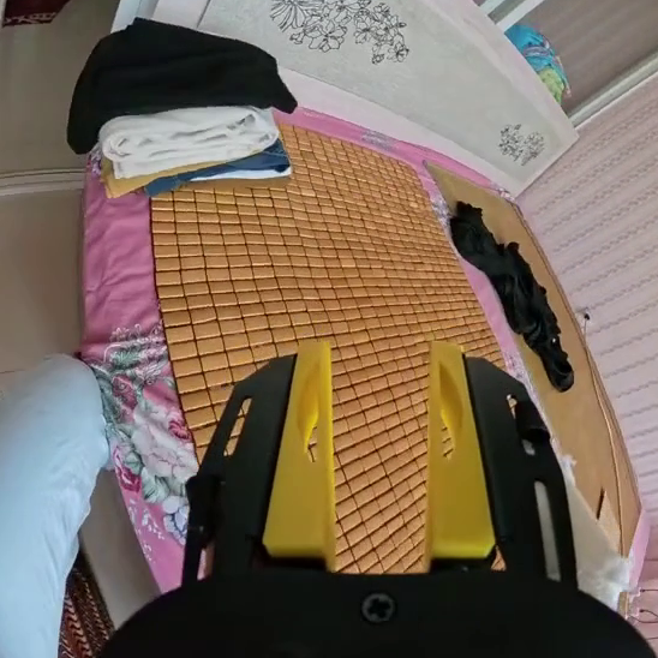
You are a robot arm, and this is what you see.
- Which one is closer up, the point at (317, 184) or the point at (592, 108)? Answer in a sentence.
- Depth-wise, of the point at (317, 184) and the point at (592, 108), the nearer is the point at (317, 184).
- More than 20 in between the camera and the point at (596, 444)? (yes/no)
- Yes
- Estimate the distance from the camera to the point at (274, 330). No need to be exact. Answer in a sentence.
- Measured from the camera, the point at (274, 330) is 19 in away.
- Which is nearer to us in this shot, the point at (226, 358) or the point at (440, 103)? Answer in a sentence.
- Checking the point at (226, 358) against the point at (440, 103), the one with less depth is the point at (226, 358).
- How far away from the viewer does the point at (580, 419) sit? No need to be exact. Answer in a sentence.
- In camera coordinates, the point at (580, 419) has a depth of 36 in.
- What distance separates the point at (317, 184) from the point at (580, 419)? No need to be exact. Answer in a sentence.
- The distance from the point at (317, 184) to the point at (580, 419) is 43 in.
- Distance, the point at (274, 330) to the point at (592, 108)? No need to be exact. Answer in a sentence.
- As the crow flies, the point at (274, 330) to the point at (592, 108) is 68 in.
